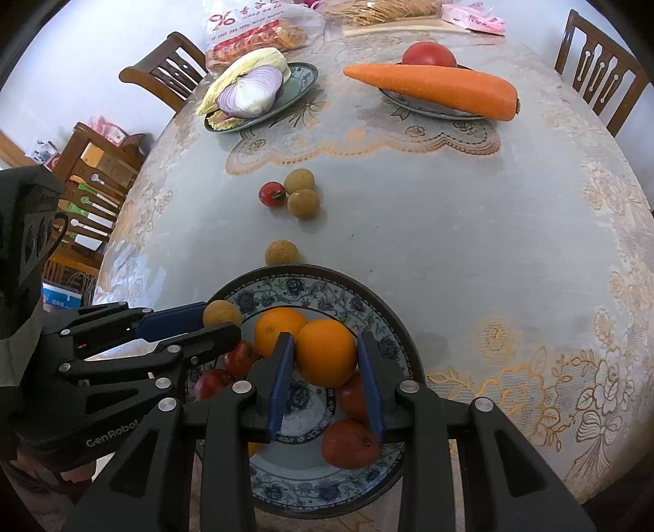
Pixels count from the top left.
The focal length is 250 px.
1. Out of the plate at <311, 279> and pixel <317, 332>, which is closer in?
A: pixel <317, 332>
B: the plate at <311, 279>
A
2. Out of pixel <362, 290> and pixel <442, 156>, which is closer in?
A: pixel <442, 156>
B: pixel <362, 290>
B
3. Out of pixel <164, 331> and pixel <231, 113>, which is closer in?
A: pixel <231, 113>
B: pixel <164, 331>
B
